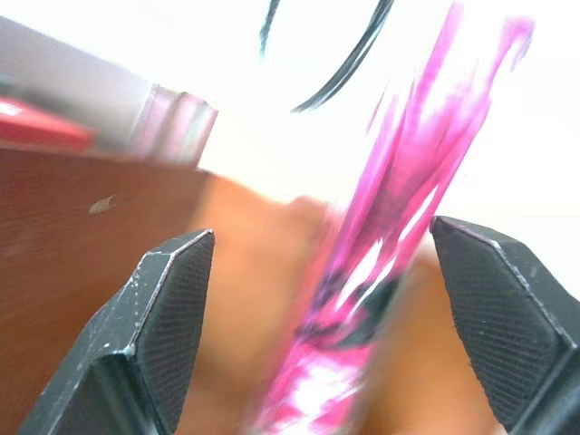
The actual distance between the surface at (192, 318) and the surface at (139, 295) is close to 0.8 inches.
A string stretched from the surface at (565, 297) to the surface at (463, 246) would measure 1.0 inches.
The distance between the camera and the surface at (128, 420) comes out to 2.5 inches.
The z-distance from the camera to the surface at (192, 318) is 3.3 inches.
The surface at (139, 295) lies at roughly 2.6 inches from the camera.
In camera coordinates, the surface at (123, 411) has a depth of 2.4 inches.
